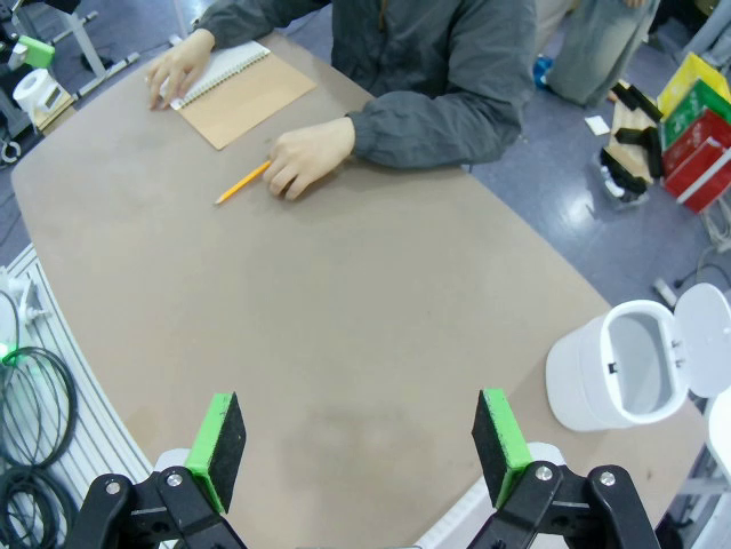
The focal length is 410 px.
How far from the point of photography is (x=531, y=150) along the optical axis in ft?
5.783

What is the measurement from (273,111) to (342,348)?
0.399 metres

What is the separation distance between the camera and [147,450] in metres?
0.435

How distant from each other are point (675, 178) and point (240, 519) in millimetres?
2293

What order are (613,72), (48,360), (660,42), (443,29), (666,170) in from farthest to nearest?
(660,42) → (666,170) → (613,72) → (48,360) → (443,29)

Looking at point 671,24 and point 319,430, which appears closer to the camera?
point 319,430

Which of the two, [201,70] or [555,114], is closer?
[201,70]

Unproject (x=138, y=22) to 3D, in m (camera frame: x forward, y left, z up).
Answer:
(2.086, 1.529, 1.754)

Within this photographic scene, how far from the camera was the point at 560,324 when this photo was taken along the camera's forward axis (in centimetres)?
51.8

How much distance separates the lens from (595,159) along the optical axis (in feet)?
5.844

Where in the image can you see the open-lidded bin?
[617,368]

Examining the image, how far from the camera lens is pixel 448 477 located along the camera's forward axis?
0.444m

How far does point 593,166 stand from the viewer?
176.3 cm

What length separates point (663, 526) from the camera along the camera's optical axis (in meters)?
1.195

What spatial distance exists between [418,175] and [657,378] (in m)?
0.430

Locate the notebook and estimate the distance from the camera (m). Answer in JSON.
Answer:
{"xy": [246, 96], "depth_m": 0.636}

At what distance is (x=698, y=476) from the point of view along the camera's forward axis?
1.247 metres

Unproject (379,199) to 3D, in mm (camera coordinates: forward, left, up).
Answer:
(572, -18, 118)

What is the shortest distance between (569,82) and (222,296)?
2044 millimetres
